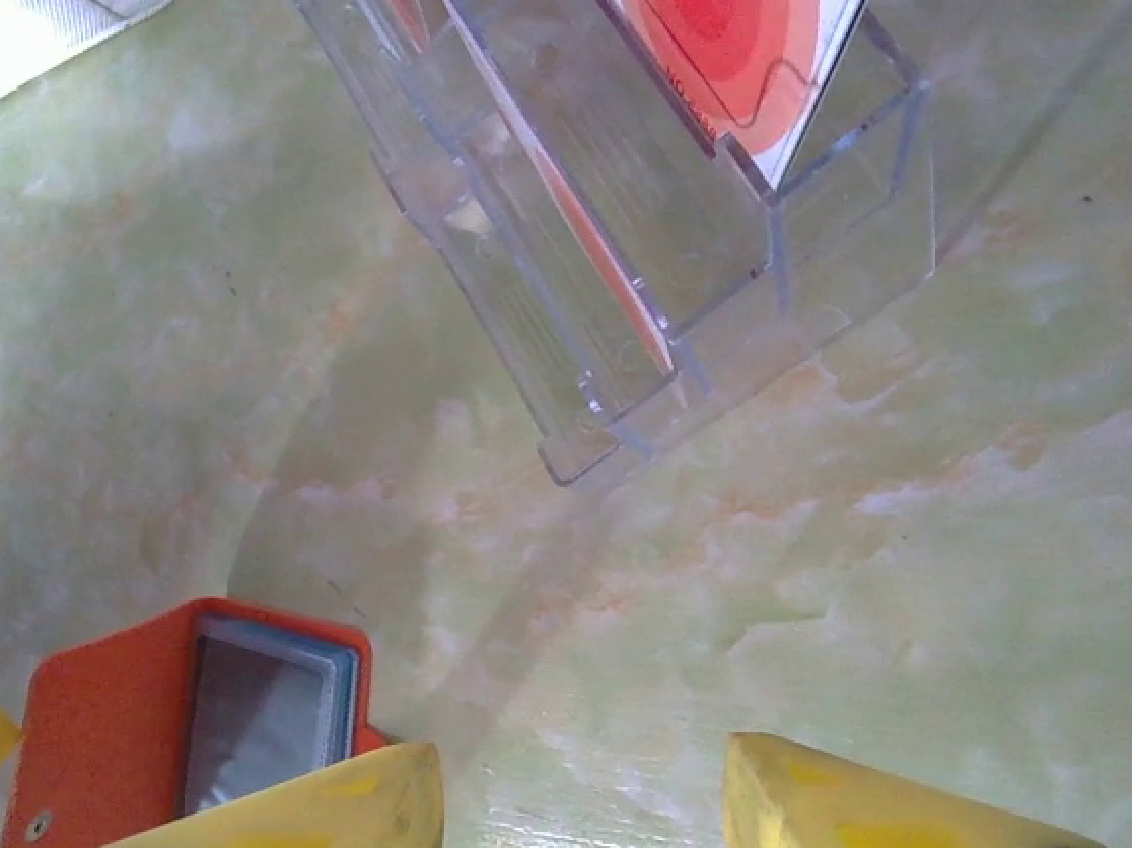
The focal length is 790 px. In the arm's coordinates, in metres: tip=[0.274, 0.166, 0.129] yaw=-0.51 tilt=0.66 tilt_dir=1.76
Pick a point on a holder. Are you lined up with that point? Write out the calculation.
Holder: at (179, 741)
Going straight down, the gripper lands at: (790, 632)
Error right in the image ≈ -0.203 m
Error up in the image ≈ -0.044 m
Image right, in the arm's axes = (cos(yaw), sin(yaw)) = (cos(-0.51), sin(-0.51)) = (0.873, -0.488)
Image up, in the arm's axes = (-sin(yaw), cos(yaw)) = (0.488, 0.873)
Move = error right × image right + error up × image up = -0.203 × (0.873, -0.488) + (-0.044) × (0.488, 0.873) = (-0.199, 0.061) m
Goal = tip + move = (0.274, 0.166) + (-0.199, 0.061) = (0.075, 0.227) m
Distance to move = √((-0.199)² + 0.061²) = 0.208 m
Lined up (within 0.02 m)? 0.208 ≥ 0.02, so no
